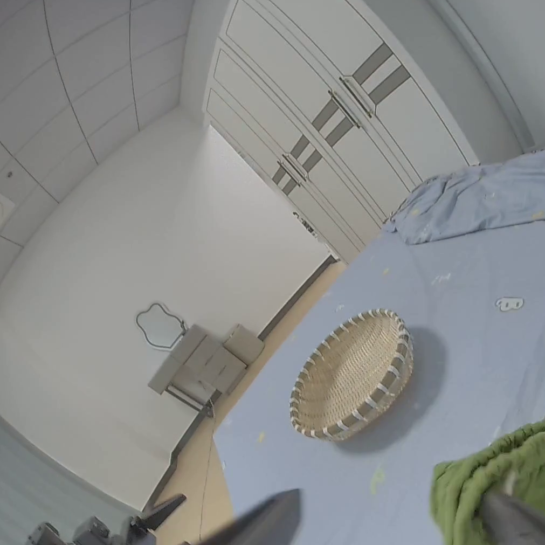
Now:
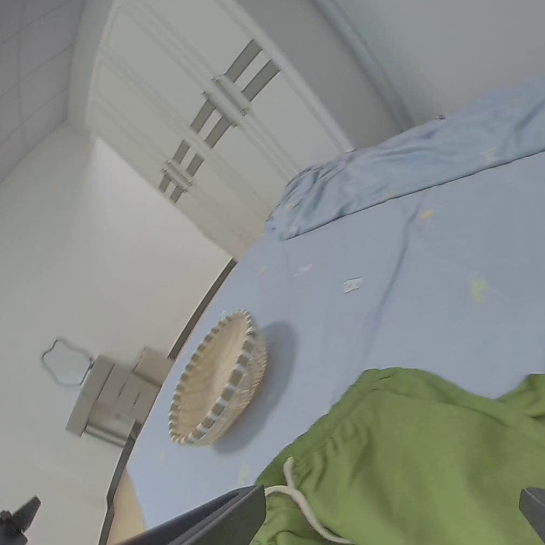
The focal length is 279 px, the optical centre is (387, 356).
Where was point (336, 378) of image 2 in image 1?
[502, 401]
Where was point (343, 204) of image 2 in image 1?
[484, 217]
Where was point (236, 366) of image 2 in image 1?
[391, 368]
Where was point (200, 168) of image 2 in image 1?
[317, 164]
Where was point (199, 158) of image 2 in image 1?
[318, 154]
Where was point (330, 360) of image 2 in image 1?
[492, 380]
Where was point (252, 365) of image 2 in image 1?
[404, 369]
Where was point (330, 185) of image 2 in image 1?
[464, 196]
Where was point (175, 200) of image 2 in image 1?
[287, 192]
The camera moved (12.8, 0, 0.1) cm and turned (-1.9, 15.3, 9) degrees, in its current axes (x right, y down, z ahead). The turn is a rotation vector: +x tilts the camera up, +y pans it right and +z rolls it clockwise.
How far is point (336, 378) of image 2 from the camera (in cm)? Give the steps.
Match in image 1: (502, 401)
Lens distortion: too large to triangulate
Estimated depth ≈ 37.3 cm
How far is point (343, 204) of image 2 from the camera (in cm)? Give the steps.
Match in image 1: (484, 217)
Lens distortion: too large to triangulate
Estimated depth ≈ 67.3 cm
